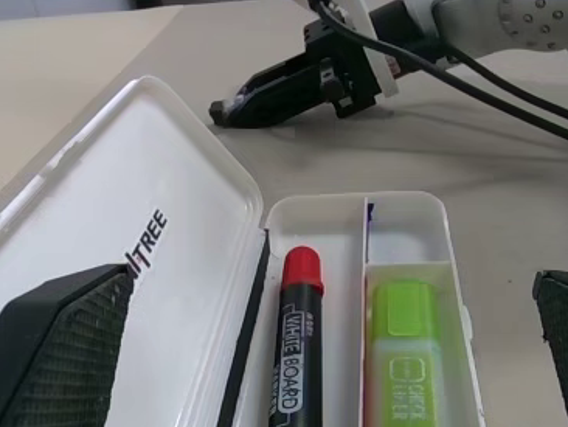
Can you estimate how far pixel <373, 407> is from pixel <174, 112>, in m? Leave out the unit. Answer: 0.150
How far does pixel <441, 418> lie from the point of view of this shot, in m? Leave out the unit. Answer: 0.193
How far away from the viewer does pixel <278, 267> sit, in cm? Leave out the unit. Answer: 28.0
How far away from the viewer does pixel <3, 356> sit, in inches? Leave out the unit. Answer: 2.6
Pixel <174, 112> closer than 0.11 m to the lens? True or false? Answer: false
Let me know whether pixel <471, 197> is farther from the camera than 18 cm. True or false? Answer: true
